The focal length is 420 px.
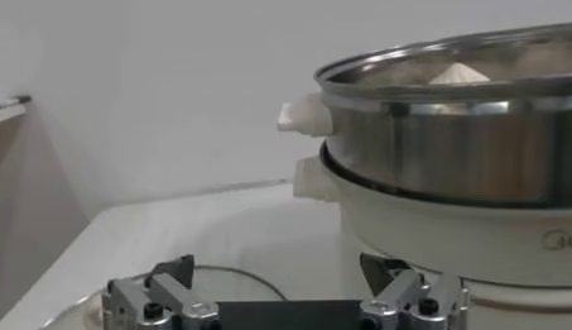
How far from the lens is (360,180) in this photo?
0.318 m

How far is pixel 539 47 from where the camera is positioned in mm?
454

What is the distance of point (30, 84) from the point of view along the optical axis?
69.5 centimetres

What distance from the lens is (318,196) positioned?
1.196 ft

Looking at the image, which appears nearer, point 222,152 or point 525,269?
point 525,269

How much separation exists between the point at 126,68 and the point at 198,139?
17.1cm

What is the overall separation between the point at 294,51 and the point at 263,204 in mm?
253

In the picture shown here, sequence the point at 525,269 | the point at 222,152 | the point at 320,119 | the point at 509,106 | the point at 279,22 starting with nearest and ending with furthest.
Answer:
1. the point at 509,106
2. the point at 525,269
3. the point at 320,119
4. the point at 279,22
5. the point at 222,152

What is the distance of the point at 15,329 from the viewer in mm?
440

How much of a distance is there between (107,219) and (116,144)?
0.134 meters

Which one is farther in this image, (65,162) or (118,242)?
(65,162)

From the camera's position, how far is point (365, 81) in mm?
447

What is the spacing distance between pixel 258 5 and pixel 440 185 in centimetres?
49.0

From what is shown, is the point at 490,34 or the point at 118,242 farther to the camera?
the point at 118,242

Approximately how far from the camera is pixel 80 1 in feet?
2.141

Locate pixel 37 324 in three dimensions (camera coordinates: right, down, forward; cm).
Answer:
(-28.1, 17.9, 44.5)

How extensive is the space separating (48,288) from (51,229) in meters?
0.315

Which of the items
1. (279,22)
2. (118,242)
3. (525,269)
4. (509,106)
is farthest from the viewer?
(279,22)

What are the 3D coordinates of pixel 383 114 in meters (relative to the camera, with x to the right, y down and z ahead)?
(0.064, -0.034, 0.284)

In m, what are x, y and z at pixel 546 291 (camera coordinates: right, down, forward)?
(0.160, 0.078, 0.269)

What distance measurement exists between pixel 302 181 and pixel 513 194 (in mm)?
175

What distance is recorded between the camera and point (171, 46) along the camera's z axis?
2.222ft

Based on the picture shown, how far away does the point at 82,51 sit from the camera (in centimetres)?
67.8
